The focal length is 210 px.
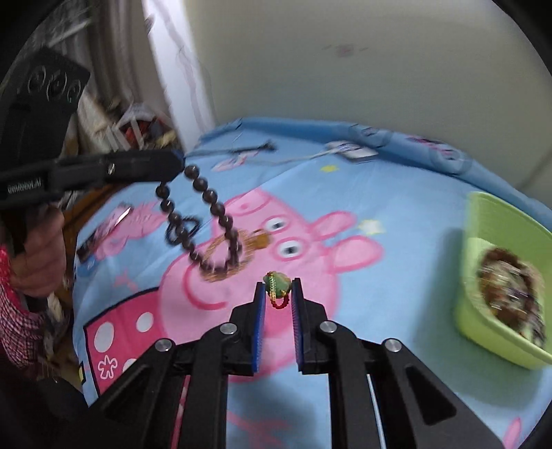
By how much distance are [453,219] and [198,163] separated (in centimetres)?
51.0

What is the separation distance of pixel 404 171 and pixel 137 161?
0.348m

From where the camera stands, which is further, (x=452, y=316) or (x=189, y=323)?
(x=189, y=323)

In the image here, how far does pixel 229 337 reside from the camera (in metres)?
0.072

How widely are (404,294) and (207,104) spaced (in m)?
0.821

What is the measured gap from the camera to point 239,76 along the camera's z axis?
1.582 ft

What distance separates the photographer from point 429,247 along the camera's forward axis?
180 mm

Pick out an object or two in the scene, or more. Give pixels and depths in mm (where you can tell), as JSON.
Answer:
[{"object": "small dark bracelet", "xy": [188, 225]}, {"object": "amber bead bracelet", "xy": [224, 249]}, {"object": "phone", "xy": [104, 231], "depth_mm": 328}, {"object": "green plastic tub", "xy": [500, 276]}]

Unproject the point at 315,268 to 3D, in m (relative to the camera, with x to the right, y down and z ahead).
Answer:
(0.034, 0.030, 0.191)

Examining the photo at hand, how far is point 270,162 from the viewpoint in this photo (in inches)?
14.93

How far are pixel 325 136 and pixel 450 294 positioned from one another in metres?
0.384

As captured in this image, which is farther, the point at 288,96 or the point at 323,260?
the point at 288,96

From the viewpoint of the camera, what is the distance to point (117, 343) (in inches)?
6.15

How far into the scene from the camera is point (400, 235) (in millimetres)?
200

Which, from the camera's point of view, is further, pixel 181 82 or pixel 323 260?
pixel 181 82

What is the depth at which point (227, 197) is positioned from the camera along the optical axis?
1.025ft

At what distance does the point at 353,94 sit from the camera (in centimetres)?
32.6

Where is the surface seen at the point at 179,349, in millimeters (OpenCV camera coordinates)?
(-38, 44, 67)
